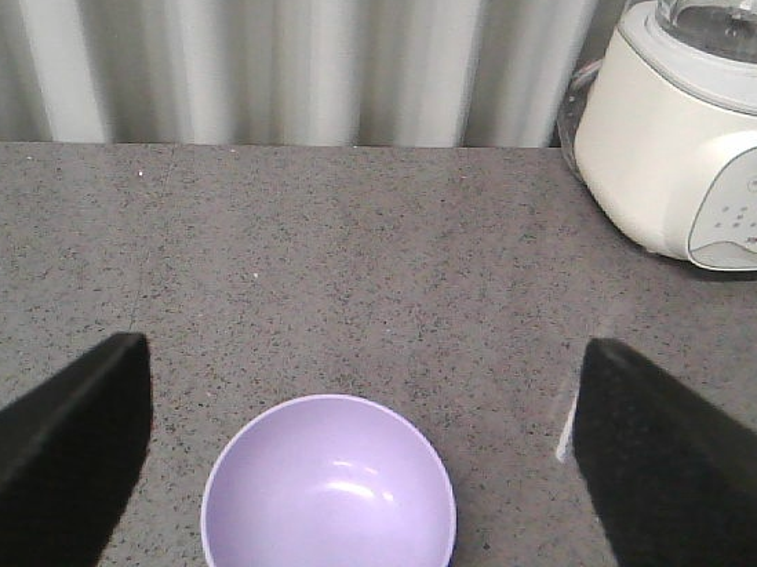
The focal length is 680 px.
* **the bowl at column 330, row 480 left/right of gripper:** left
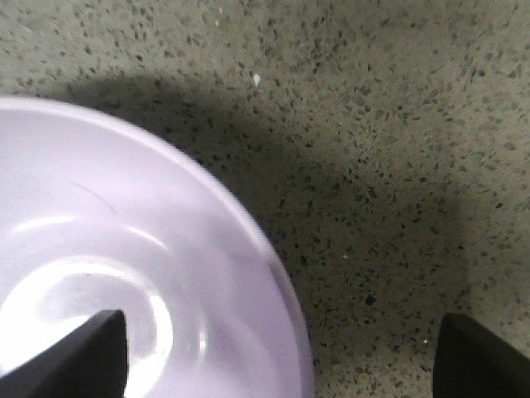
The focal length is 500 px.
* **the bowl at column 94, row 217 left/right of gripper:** left
